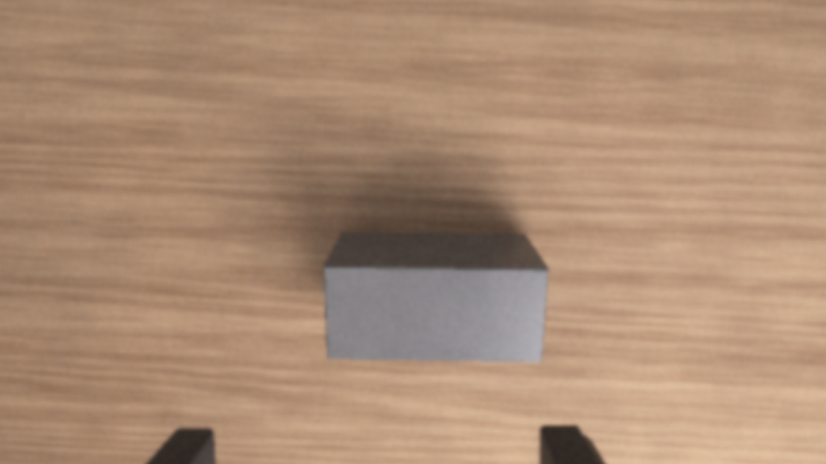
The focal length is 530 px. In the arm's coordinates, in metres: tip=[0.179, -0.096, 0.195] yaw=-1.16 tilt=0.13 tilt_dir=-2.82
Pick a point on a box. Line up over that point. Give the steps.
Box: pixel (435, 298)
Where the gripper would land: (397, 281)
Error right in the picture: about 0.017 m
Error up in the picture: about -0.008 m
Picture right, in the arm's axes = (cos(yaw), sin(yaw)) = (cos(-1.16), sin(-1.16)) = (0.399, -0.917)
Picture up, in the arm's axes = (-sin(yaw), cos(yaw)) = (0.917, 0.399)
Move = error right * picture right + error up * picture up = 0.017 * (0.399, -0.917) + (-0.008) * (0.917, 0.399) = (-0.001, -0.019) m
New position = tip + move = (0.179, -0.096) + (-0.001, -0.019) = (0.178, -0.115) m
Length of the move = sqrt((-0.001)^2 + (-0.019)^2) = 0.019 m
Lined up to begin with (within 0.02 m)? 0.019 < 0.02, so yes
